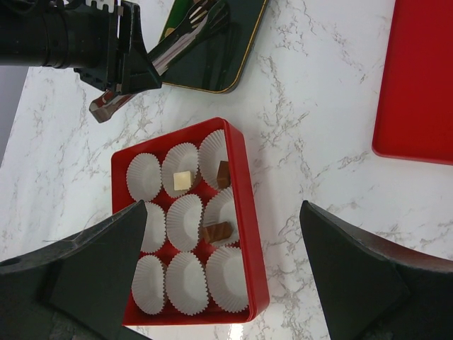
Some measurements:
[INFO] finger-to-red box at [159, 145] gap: 30 cm
